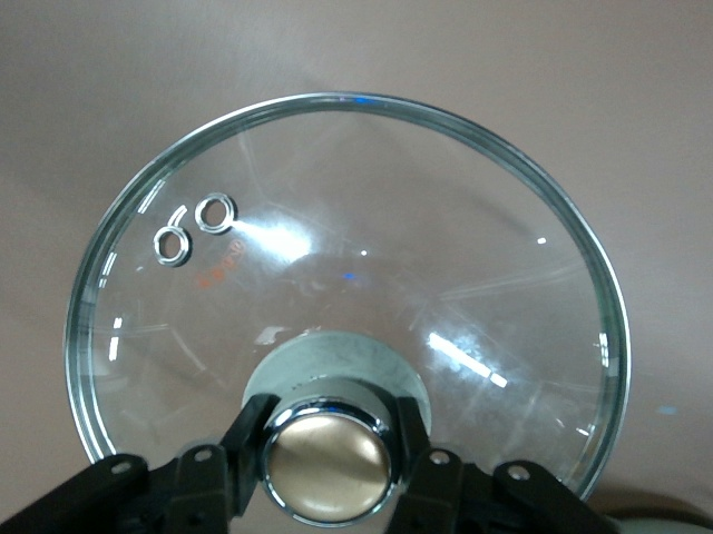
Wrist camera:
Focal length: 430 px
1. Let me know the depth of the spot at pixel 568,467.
about 19.4 cm
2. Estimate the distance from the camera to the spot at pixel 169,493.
about 10.6 cm
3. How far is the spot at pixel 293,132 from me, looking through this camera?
about 25.9 cm
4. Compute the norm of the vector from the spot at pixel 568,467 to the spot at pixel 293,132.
about 22.8 cm
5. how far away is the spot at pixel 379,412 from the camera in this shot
about 13.4 cm
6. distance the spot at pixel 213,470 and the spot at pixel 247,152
about 18.2 cm
